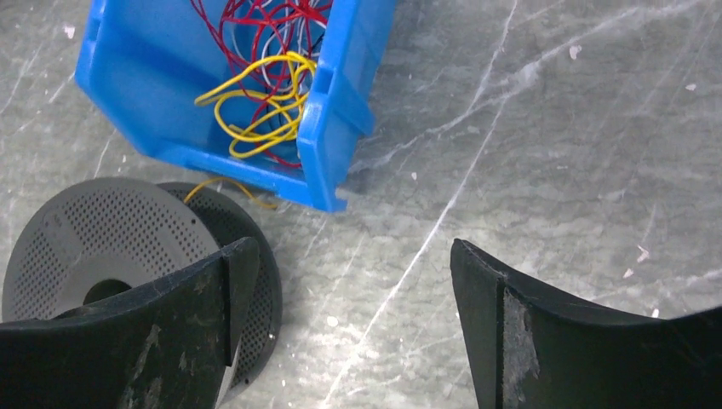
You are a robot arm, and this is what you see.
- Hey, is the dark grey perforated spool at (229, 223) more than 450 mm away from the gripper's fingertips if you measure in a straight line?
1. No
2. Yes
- 1.
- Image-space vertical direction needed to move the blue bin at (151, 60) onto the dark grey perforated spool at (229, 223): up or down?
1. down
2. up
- 1.
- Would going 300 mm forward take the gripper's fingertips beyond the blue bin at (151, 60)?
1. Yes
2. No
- 1.
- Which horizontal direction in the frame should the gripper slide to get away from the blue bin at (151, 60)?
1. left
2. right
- 2.
